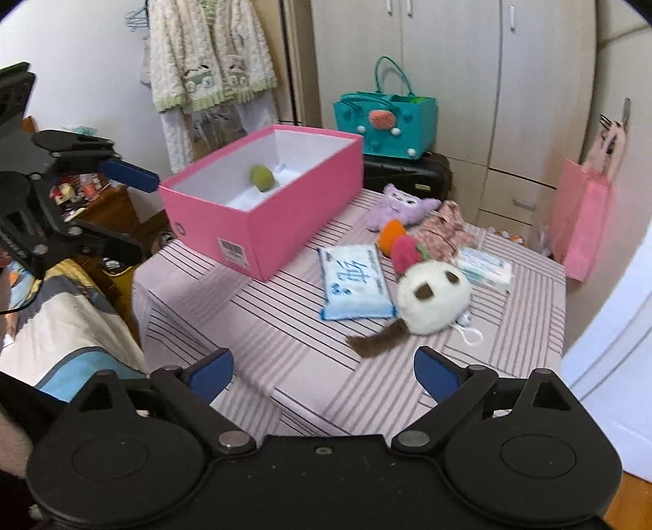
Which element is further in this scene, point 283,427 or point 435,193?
point 435,193

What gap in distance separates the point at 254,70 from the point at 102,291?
1226 millimetres

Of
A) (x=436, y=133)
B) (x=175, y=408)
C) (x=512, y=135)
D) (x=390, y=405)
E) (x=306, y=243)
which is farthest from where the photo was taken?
(x=436, y=133)

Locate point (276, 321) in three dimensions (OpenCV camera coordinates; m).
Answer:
(-0.054, 0.045, 0.352)

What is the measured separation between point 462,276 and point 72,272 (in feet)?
4.333

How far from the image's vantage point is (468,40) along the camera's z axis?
0.672 m

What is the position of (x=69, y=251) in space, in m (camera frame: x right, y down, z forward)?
(-0.150, -0.019, 0.133)

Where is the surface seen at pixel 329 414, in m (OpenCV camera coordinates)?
(0.006, 0.124, 0.269)

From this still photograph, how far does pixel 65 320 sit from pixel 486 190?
1.528m

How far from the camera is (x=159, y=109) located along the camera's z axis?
0.907 meters

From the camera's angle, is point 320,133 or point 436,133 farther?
point 436,133

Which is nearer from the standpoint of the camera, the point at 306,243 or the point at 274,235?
the point at 274,235

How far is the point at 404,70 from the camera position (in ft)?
2.830

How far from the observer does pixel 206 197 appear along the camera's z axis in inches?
19.41

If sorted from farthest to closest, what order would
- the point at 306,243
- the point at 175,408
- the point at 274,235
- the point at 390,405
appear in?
the point at 306,243
the point at 274,235
the point at 390,405
the point at 175,408

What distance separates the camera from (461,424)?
6.2cm

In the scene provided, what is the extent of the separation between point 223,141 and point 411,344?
1749 millimetres

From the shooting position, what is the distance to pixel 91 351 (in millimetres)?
615

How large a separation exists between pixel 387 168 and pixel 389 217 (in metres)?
0.597

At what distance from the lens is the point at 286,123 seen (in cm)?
138.5

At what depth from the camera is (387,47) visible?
32.51 inches

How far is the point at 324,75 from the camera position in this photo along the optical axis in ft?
3.321

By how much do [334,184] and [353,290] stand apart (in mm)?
194
